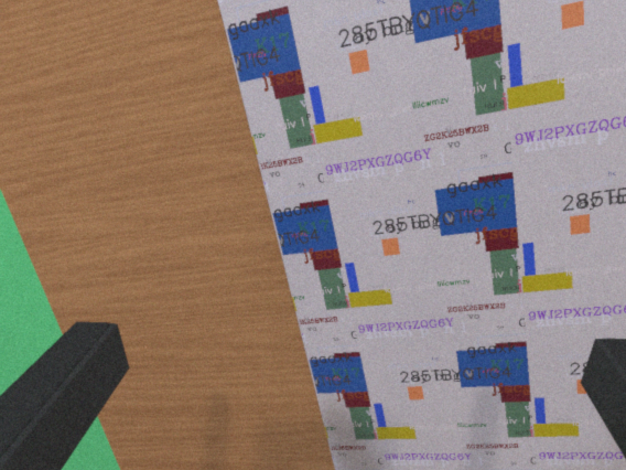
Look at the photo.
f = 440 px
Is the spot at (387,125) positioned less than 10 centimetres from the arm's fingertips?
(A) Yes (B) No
A

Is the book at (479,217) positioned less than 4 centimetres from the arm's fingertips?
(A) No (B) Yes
A

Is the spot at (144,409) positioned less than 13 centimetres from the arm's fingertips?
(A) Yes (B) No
B

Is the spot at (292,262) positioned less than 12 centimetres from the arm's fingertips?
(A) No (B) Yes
B

